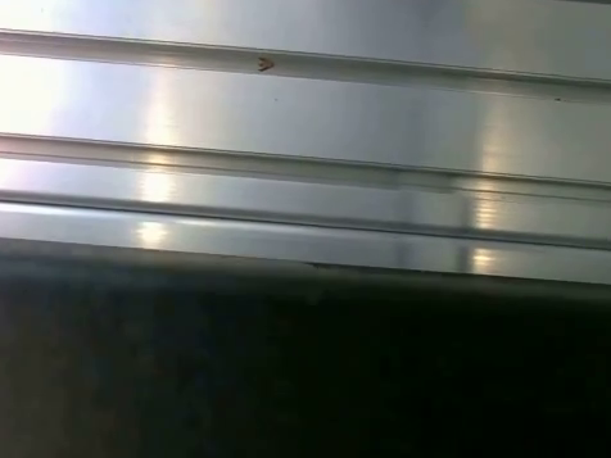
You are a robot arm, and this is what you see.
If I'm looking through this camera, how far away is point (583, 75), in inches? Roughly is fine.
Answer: 8 in
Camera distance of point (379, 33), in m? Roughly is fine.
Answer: 0.20 m
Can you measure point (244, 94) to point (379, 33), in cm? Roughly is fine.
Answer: 6 cm
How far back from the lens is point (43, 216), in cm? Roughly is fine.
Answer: 19 cm
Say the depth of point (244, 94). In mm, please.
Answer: 198 mm
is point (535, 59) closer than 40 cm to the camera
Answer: yes
